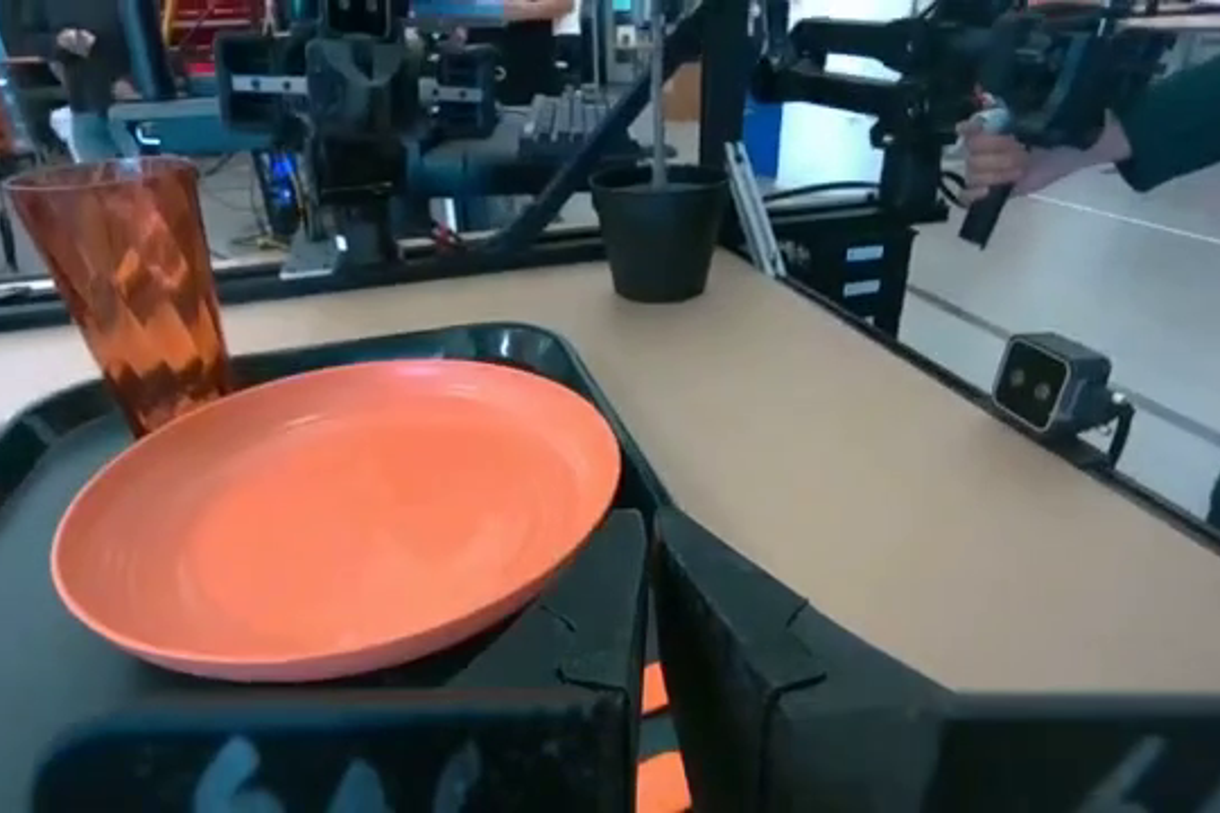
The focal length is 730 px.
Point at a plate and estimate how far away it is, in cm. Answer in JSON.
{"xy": [342, 543], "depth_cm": 35.3}
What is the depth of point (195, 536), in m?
0.356
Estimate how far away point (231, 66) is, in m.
0.502
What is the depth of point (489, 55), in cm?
55.5
